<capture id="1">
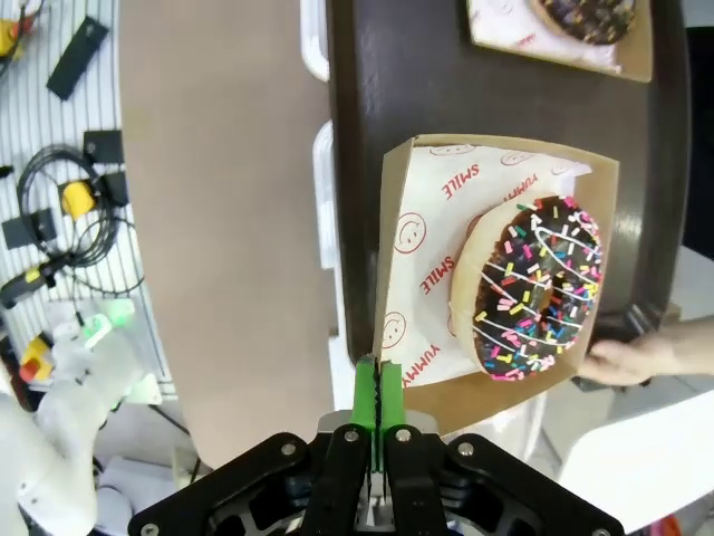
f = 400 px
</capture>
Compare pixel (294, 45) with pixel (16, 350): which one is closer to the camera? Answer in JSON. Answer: {"answer": "pixel (294, 45)"}
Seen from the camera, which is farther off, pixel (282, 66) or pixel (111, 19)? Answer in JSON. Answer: {"answer": "pixel (111, 19)"}
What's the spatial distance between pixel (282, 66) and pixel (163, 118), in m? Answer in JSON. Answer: {"answer_m": 0.163}
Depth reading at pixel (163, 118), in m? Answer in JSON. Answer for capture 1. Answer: {"answer_m": 0.439}
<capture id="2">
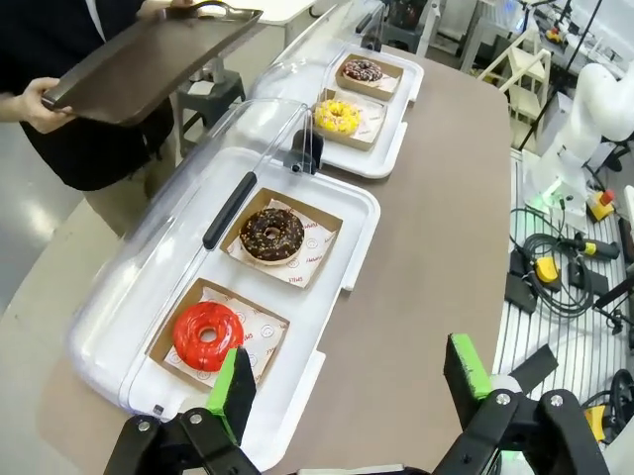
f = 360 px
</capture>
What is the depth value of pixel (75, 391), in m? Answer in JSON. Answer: {"answer_m": 0.395}
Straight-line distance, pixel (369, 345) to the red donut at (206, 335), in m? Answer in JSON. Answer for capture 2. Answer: {"answer_m": 0.220}
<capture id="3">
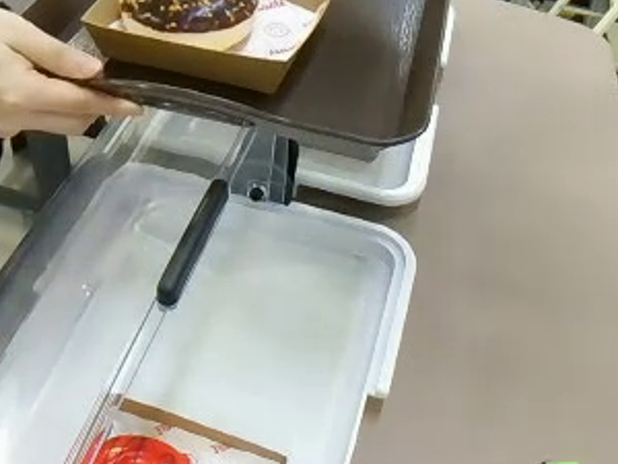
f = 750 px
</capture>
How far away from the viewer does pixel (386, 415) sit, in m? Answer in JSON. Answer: {"answer_m": 0.577}
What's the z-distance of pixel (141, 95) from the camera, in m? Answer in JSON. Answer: {"answer_m": 0.474}
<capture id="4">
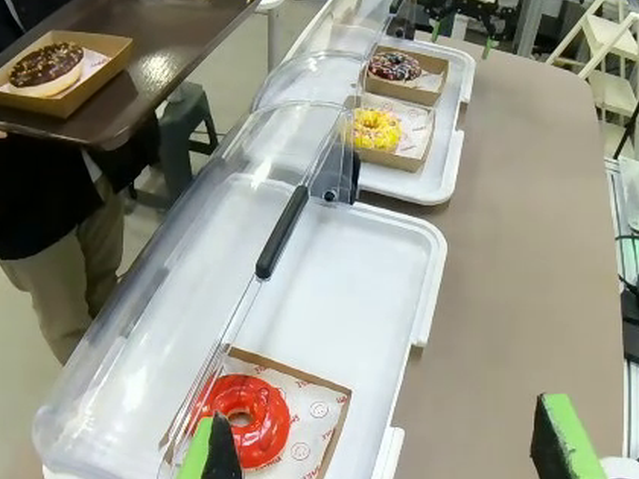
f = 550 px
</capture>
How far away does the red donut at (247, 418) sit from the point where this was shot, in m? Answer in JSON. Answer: {"answer_m": 0.485}
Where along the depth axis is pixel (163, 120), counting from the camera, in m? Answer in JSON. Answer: {"answer_m": 1.644}
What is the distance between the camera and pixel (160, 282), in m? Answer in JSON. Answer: {"answer_m": 0.420}
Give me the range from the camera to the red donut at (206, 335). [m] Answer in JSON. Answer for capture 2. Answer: {"answer_m": 0.438}
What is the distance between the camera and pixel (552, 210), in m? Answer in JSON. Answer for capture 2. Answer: {"answer_m": 0.828}
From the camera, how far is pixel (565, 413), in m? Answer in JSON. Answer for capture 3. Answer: {"answer_m": 0.599}
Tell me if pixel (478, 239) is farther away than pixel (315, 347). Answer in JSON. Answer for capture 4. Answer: {"answer": true}
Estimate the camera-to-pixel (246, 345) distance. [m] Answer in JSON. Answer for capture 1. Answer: {"answer_m": 0.557}
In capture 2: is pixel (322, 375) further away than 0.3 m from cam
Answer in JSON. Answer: {"answer": true}
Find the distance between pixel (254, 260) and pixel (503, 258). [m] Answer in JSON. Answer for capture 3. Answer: {"answer_m": 0.247}
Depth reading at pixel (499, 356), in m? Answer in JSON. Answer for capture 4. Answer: {"answer_m": 0.580}
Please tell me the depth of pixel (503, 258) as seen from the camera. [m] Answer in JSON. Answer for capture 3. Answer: {"answer_m": 0.717}
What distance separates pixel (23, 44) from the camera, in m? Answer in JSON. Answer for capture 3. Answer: {"answer_m": 0.438}
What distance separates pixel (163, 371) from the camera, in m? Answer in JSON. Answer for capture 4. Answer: {"answer_m": 0.349}
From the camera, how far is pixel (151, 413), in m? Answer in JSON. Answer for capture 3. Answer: {"answer_m": 0.516}
